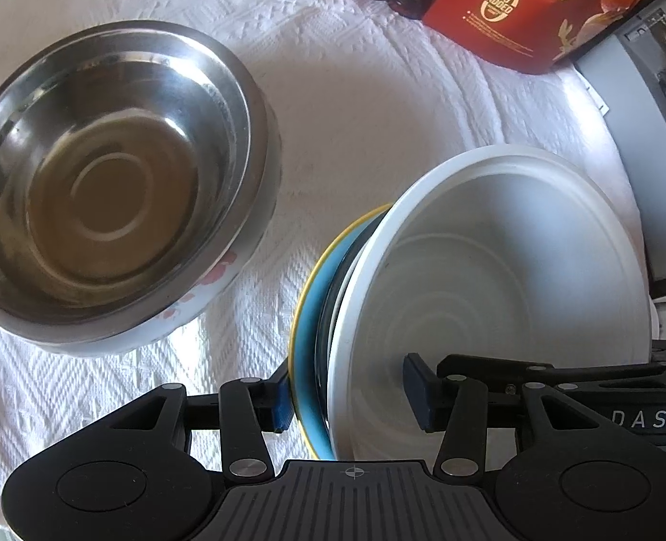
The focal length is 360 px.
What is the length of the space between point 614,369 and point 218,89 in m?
0.22

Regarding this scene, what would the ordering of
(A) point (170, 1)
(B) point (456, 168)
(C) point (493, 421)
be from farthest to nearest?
1. (A) point (170, 1)
2. (B) point (456, 168)
3. (C) point (493, 421)

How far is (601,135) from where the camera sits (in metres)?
0.33

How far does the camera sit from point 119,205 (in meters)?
0.17

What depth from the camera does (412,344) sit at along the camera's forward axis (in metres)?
0.15

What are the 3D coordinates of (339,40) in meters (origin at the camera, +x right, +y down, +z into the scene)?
(0.003, -0.196, 0.260)

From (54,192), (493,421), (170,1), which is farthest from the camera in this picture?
(170,1)

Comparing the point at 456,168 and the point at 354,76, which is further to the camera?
the point at 354,76

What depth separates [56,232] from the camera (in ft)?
0.51

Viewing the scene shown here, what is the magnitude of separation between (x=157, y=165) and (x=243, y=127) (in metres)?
0.07

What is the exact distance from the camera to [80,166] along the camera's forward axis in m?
0.17

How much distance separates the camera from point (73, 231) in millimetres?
162

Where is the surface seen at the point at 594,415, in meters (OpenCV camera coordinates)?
(0.063, 0.035, 0.064)

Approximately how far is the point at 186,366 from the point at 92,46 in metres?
0.19

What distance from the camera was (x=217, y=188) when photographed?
0.18 metres

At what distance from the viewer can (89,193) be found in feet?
0.56

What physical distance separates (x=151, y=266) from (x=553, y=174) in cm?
19.1

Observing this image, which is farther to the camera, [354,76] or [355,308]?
[354,76]

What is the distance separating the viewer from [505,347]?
160 millimetres

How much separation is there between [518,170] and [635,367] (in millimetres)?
88

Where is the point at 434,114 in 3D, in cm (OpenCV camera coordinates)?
(8.3, -13.1, 27.1)

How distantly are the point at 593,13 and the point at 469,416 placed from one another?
43.5 centimetres

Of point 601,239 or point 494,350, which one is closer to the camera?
point 601,239
